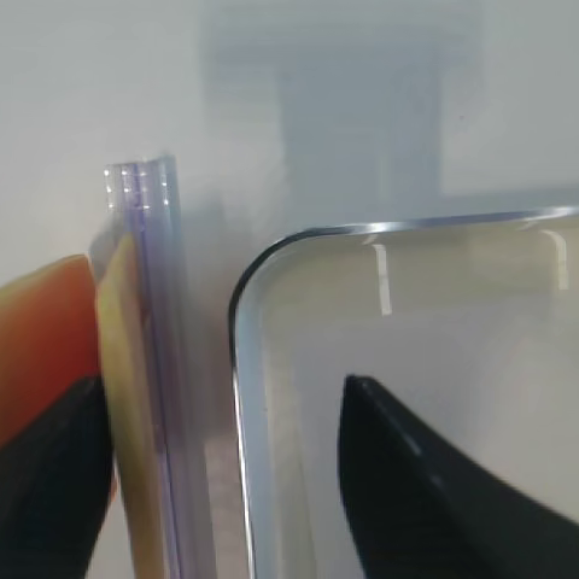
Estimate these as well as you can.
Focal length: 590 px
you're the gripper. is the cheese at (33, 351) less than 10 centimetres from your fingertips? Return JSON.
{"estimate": true}

